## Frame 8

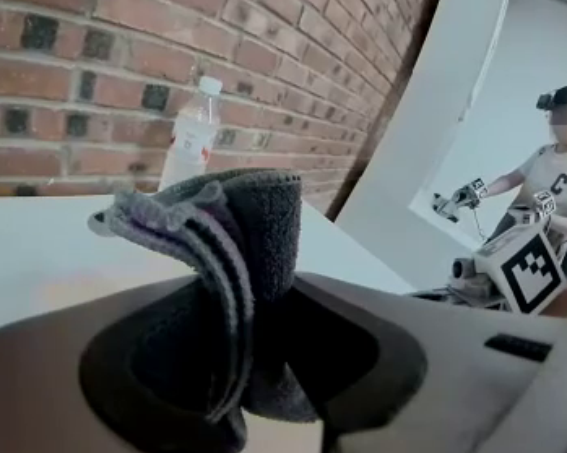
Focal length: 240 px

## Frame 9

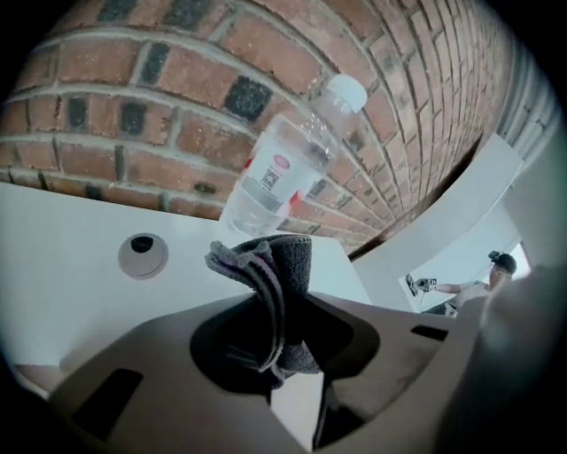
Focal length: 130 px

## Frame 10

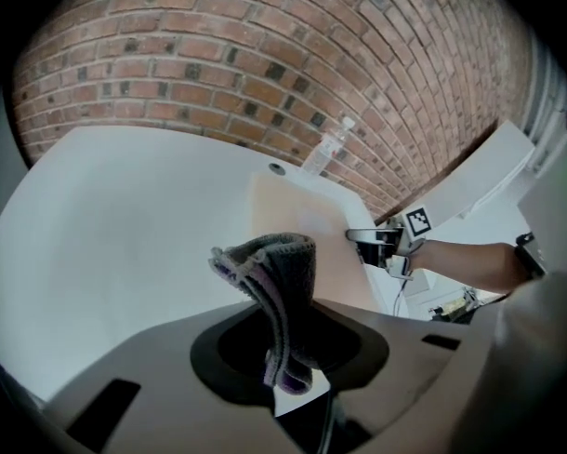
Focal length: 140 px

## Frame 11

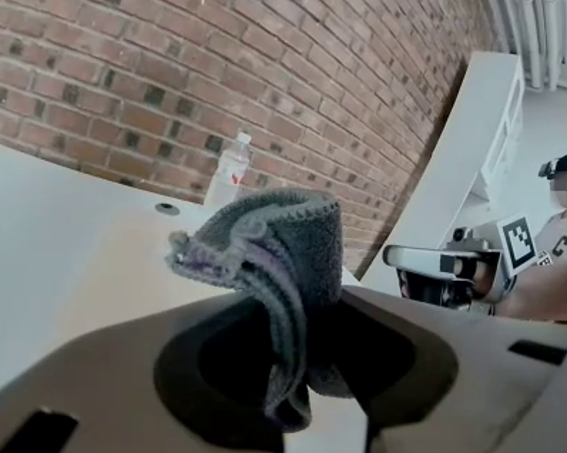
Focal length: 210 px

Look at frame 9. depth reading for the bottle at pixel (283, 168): 9.1 centimetres.
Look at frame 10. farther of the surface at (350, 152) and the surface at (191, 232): The surface at (350, 152).
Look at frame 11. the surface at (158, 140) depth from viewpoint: 46.7 centimetres.
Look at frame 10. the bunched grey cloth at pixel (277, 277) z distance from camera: 7.2 centimetres.
